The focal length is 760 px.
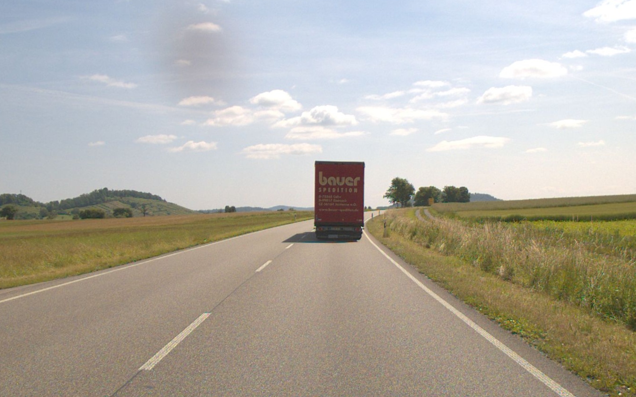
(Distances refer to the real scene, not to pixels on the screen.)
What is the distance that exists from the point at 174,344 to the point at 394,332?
2.78 metres

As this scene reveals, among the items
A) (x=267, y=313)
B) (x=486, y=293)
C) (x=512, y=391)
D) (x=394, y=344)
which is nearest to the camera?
(x=512, y=391)

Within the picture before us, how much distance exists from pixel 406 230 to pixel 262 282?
30.9 meters

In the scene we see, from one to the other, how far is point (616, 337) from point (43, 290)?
1074 cm

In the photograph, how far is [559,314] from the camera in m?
11.2

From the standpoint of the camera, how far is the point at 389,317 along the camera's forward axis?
10953 mm

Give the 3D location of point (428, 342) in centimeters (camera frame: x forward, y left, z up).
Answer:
(891, -131, -162)

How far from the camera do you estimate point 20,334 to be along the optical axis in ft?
31.2

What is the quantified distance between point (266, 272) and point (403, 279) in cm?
364

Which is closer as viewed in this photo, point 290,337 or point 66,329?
point 290,337

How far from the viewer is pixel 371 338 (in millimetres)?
9336

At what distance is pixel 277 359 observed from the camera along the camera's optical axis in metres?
7.84

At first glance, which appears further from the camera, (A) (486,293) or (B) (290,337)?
(A) (486,293)

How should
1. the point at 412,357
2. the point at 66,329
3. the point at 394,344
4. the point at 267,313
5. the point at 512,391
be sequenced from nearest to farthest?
1. the point at 512,391
2. the point at 412,357
3. the point at 394,344
4. the point at 66,329
5. the point at 267,313

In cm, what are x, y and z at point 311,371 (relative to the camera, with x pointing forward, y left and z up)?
(721, 6, -157)

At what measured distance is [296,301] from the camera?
1296cm

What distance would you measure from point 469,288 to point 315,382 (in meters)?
8.31

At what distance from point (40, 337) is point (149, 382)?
306cm

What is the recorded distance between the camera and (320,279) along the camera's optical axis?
16994mm

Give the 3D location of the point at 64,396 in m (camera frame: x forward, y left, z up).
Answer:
(6.23, 2.07, -1.54)

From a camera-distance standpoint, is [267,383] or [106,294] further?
[106,294]

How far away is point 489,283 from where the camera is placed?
52.6 ft

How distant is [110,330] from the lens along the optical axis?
383 inches
